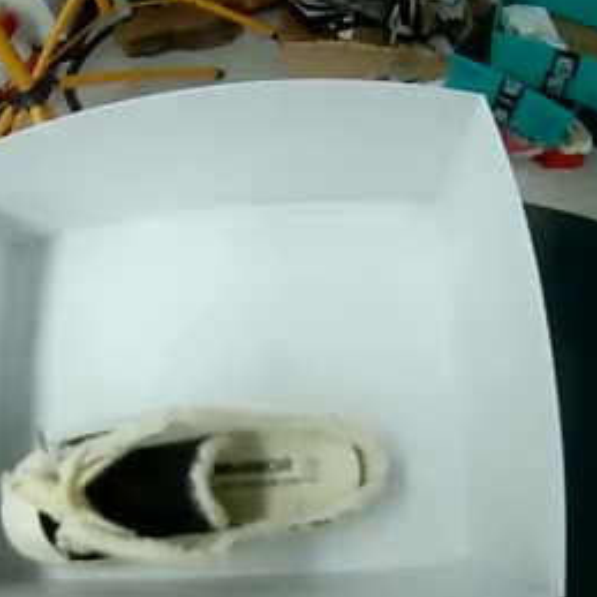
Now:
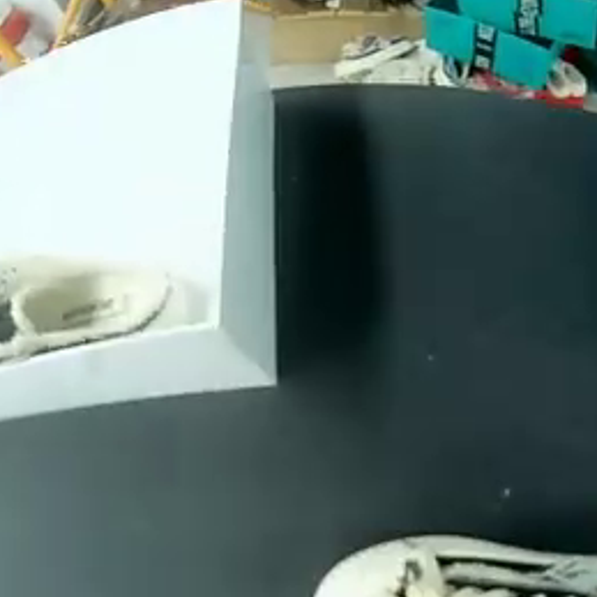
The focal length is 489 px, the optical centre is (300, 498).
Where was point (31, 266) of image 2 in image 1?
[199, 419]
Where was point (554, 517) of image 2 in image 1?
out of view
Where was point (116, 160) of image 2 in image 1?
[247, 247]
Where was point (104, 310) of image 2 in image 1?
[280, 472]
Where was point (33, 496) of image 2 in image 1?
out of view
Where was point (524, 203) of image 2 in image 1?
out of view
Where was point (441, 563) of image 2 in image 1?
out of view
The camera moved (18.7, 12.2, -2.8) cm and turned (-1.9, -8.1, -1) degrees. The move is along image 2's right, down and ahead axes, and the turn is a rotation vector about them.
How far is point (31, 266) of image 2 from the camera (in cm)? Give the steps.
Same point in image 1: (199, 419)
Lens distortion: too large to triangulate
Depth ≈ 29.9 cm
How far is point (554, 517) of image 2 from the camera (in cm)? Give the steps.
Same point in image 1: out of view, so can't triangulate
Depth ≈ 32.7 cm
